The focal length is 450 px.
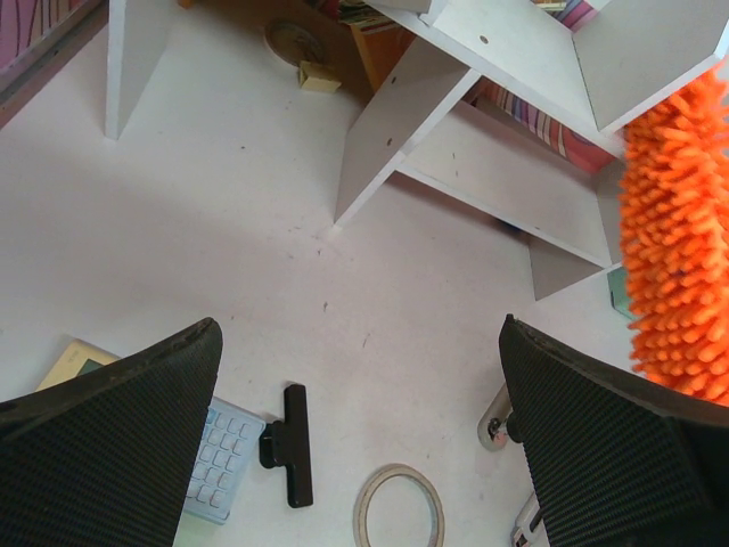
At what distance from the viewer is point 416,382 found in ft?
1.58

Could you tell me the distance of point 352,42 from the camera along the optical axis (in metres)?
0.69

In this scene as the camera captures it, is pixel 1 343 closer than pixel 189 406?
No

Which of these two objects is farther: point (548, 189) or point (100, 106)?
point (548, 189)

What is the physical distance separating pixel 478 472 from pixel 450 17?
428 millimetres

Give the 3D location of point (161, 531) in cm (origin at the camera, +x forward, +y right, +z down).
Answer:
(10.5, -4.8, 6.1)

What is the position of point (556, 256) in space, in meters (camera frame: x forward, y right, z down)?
(0.632, 0.272, -0.023)

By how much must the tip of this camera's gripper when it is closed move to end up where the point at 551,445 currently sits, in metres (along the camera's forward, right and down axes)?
(-0.042, 0.047, 0.024)

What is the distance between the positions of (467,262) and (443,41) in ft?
1.08

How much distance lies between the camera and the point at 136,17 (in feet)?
1.17

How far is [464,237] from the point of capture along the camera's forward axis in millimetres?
620

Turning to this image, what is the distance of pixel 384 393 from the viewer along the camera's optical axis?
456 millimetres

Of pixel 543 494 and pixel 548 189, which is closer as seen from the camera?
pixel 543 494

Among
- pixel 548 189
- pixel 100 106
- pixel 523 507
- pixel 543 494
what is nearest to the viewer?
pixel 543 494

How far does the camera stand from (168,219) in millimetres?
422

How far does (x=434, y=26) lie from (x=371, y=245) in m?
0.26

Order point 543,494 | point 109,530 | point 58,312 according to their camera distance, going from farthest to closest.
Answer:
1. point 58,312
2. point 543,494
3. point 109,530

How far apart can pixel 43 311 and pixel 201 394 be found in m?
0.29

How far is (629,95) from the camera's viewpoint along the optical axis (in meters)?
0.36

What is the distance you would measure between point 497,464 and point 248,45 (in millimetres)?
591

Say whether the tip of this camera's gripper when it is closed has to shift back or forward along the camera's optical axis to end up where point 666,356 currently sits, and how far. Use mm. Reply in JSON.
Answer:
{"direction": "forward", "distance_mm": 166}

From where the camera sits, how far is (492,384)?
0.53m

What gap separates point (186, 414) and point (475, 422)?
1.422ft

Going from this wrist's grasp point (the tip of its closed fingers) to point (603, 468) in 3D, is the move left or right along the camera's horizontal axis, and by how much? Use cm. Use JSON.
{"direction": "right", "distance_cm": 4.7}

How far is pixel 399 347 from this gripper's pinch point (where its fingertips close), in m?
0.35

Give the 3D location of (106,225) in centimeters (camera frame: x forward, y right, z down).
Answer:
(39.2, -22.8, -4.2)

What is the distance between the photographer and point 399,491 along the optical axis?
0.42 metres
